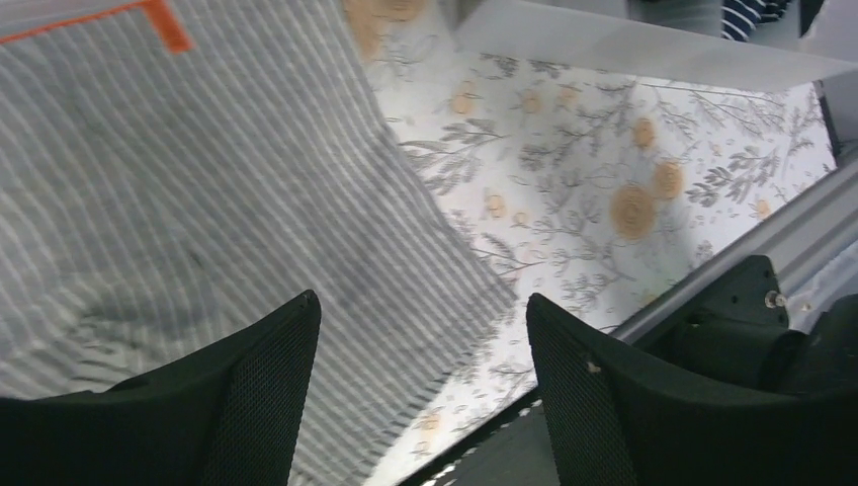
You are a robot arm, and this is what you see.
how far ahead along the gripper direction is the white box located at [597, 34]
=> About 15.8 centimeters.
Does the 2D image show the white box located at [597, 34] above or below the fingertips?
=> Above.
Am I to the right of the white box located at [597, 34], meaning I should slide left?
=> No.
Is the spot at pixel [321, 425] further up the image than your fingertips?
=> No.
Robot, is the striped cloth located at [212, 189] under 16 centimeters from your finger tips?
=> Yes.
